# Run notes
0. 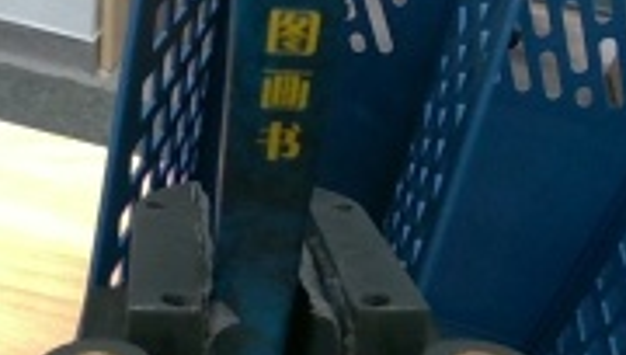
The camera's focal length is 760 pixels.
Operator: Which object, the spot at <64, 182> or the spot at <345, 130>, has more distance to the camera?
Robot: spot at <64, 182>
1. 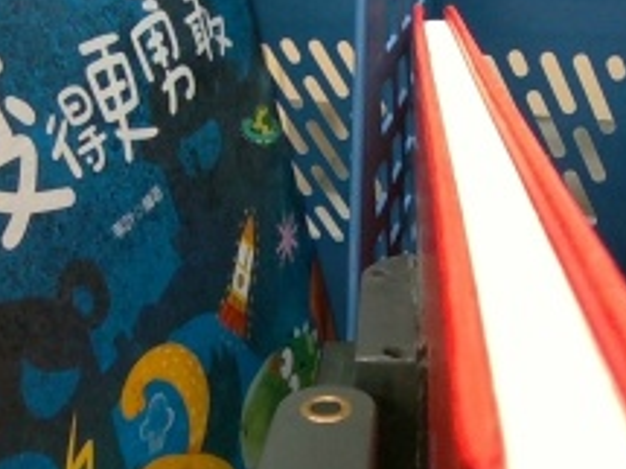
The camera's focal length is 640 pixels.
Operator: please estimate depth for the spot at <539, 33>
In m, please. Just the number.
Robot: 0.20
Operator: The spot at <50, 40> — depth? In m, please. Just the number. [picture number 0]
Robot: 1.57
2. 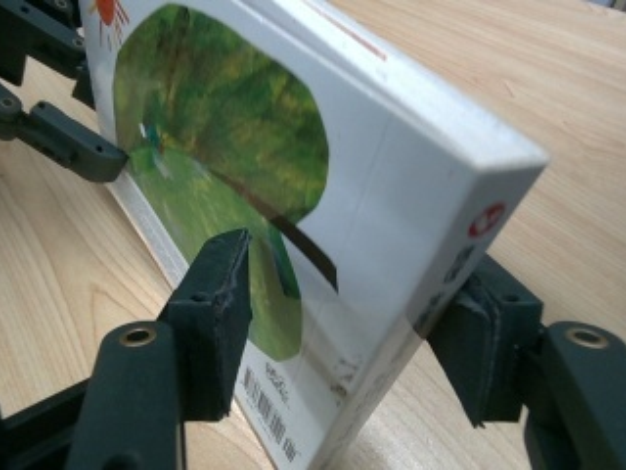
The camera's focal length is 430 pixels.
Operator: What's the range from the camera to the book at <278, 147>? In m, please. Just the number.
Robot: 0.08
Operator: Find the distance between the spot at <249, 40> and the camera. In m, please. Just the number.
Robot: 0.08
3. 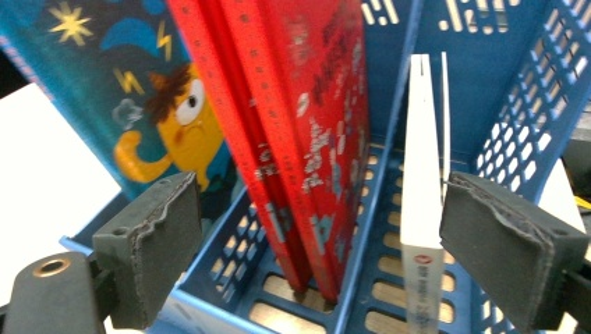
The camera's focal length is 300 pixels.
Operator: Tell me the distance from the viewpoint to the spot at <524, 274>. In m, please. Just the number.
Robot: 0.06
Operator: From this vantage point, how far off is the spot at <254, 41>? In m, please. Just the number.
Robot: 0.10
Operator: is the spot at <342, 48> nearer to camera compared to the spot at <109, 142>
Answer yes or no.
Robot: no
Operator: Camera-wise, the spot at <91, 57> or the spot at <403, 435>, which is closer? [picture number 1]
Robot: spot at <403, 435>
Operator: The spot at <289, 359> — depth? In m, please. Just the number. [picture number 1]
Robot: 0.26
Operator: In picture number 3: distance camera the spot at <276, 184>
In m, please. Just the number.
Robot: 0.16
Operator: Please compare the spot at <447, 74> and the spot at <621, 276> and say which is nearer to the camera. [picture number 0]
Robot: spot at <447, 74>
